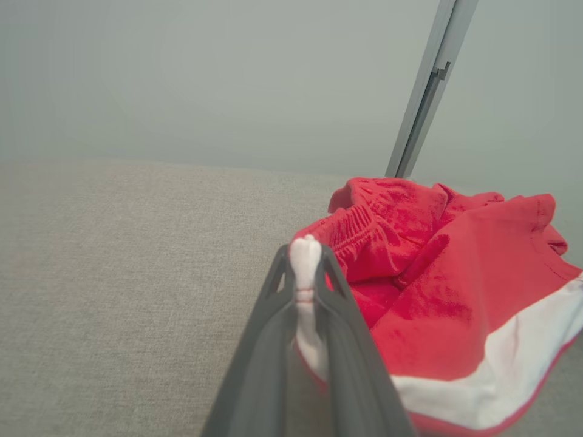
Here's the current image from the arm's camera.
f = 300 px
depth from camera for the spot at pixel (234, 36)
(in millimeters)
552mm.
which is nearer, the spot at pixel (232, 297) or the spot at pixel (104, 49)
The spot at pixel (232, 297).
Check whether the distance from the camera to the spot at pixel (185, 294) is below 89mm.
Nope.
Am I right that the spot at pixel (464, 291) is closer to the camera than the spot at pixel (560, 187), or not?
Yep.
